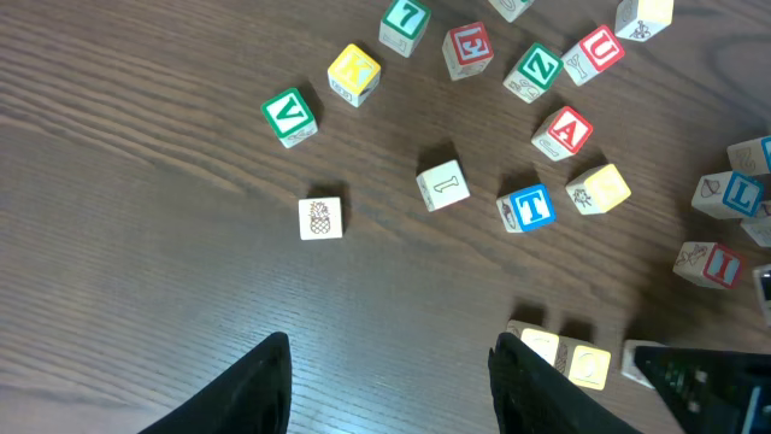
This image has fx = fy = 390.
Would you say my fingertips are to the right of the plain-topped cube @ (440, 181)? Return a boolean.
False

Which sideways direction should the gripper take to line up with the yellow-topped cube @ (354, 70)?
Left

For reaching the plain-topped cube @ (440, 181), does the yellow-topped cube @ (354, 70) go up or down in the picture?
Down

